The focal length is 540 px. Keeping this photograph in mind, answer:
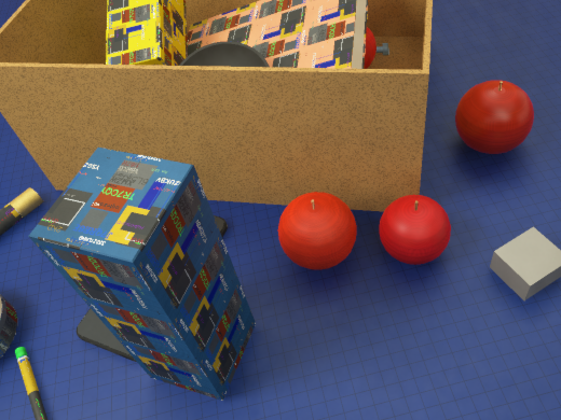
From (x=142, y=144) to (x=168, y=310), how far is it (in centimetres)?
24.5

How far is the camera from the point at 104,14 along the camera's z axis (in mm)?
677

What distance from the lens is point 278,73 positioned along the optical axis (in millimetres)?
425

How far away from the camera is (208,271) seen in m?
0.37

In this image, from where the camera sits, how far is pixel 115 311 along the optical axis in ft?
1.16

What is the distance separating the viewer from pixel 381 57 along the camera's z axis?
68.5 centimetres

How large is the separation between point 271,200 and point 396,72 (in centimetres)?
20.6

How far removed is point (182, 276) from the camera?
1.098ft

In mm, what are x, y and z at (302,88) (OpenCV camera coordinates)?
(18, -98, 432)

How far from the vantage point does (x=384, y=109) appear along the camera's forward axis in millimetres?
431

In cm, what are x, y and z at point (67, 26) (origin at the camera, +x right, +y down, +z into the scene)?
(-23.7, -20.5, 61.1)

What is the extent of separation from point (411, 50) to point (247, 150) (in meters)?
0.31

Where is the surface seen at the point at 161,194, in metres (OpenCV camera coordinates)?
(-0.067, -0.009, 0.308)

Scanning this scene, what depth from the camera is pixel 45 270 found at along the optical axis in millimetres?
550

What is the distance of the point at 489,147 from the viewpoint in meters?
0.53
